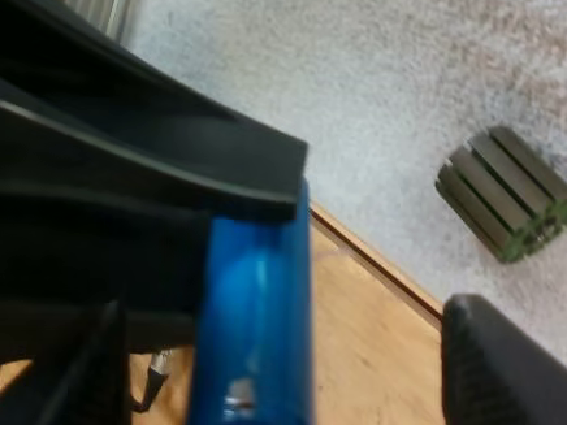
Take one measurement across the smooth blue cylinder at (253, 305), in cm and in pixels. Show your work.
Actual size ≈ 1.7 cm
Edges: (202, 305), (310, 305)
Apparent size = 310 − 202 = 108 px
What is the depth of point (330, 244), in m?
0.426
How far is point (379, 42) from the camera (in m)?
0.402
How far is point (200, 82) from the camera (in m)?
0.518
